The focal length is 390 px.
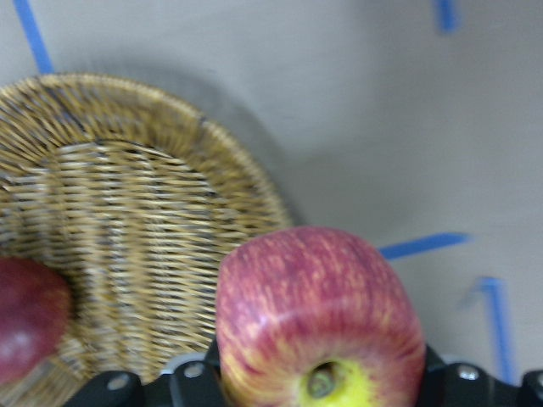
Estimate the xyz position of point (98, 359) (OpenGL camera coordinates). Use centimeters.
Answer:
(-12.8, -11.4, -28.4)

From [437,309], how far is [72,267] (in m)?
0.254

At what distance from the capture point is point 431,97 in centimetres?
24.5

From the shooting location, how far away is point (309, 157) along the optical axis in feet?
0.848

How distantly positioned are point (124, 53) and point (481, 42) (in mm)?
224

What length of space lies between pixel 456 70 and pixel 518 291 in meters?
0.152

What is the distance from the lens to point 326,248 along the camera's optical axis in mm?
127

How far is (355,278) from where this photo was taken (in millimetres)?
117

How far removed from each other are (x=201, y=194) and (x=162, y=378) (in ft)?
0.511

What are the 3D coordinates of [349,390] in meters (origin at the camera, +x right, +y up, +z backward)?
(0.022, -0.057, -0.119)

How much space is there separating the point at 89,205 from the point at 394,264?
0.691 ft

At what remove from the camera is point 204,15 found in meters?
0.247

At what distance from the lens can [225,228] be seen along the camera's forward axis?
254mm

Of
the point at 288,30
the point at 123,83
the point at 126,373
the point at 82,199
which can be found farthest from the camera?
the point at 82,199

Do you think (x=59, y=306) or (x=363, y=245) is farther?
(x=59, y=306)

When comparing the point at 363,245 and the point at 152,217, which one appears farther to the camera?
the point at 152,217

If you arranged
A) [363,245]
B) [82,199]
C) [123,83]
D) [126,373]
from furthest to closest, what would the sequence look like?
[82,199], [123,83], [363,245], [126,373]

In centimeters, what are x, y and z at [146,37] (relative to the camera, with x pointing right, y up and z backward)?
(-8.3, 10.7, -25.3)

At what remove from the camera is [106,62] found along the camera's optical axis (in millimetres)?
258

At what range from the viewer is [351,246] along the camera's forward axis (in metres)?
0.130

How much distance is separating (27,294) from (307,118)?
0.675 ft

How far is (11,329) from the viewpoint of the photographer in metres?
0.226
